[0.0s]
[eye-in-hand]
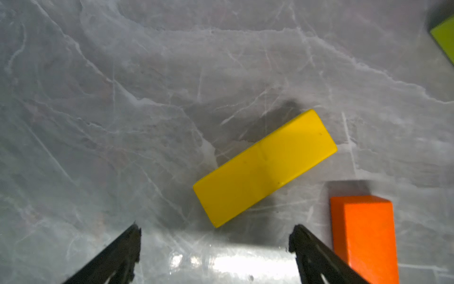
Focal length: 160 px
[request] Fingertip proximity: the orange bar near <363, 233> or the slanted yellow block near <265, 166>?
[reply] the slanted yellow block
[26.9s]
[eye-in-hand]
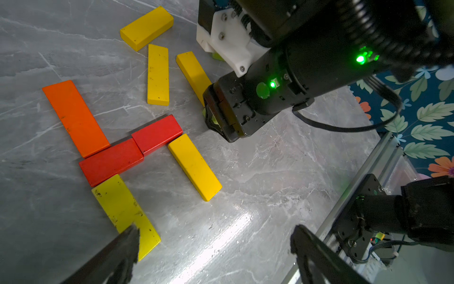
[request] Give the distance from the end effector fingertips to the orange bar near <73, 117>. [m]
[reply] 0.204 m
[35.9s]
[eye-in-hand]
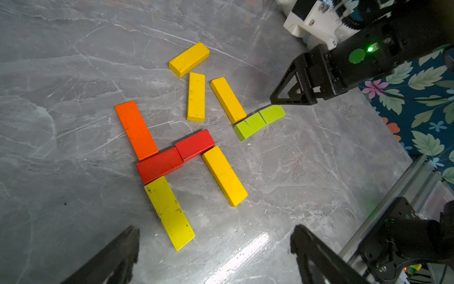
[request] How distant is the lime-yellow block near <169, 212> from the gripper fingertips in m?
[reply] 0.140 m
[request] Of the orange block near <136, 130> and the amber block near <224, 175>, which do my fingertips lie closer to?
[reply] the amber block
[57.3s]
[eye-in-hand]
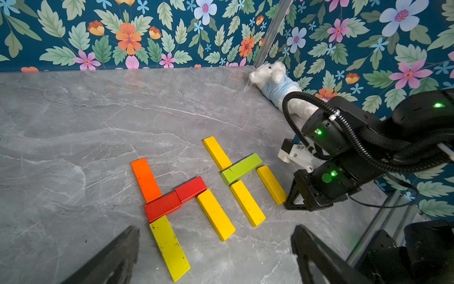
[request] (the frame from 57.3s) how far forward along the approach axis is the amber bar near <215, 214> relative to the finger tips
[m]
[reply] 0.153 m
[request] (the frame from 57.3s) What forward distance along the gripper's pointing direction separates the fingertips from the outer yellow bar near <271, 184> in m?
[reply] 0.240 m
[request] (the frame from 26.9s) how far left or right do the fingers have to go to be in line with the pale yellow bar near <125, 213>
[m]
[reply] left by 0.104 m
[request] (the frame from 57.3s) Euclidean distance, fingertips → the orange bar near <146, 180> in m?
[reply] 0.257 m
